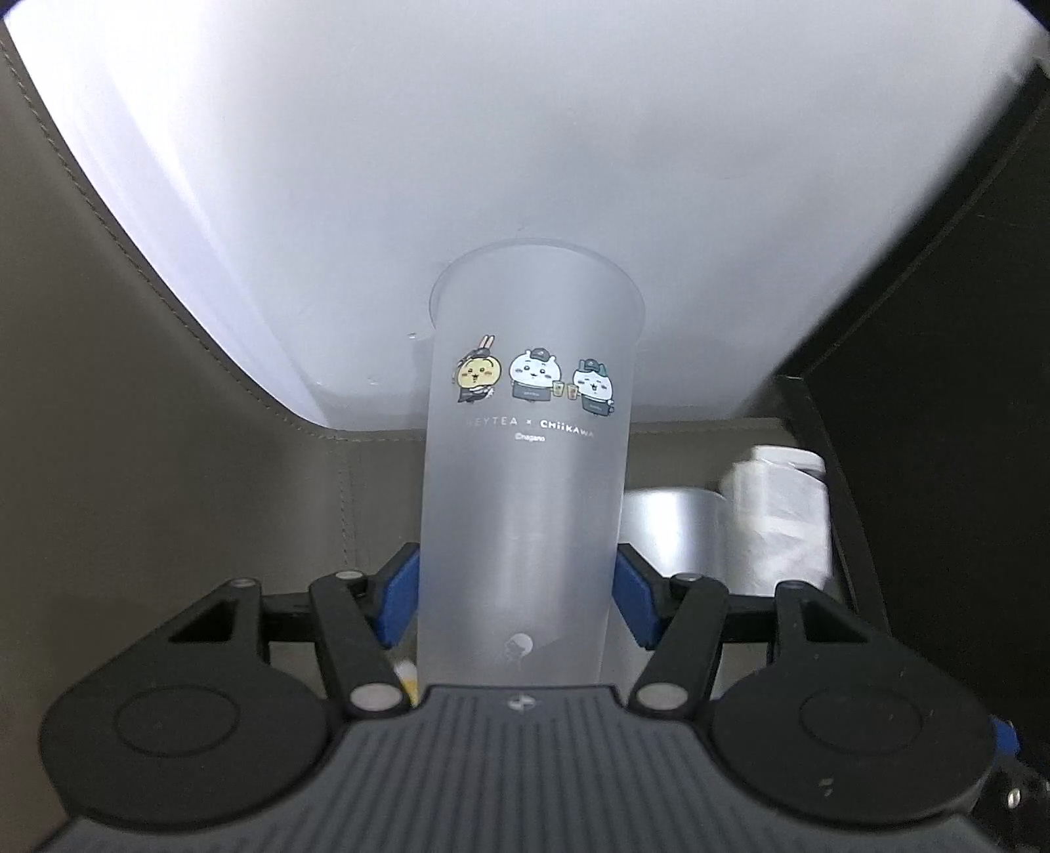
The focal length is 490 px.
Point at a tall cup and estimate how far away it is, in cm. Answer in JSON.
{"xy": [523, 481], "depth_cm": 11.9}
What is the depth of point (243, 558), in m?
0.206
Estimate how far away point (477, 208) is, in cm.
20.6
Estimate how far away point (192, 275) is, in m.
0.192
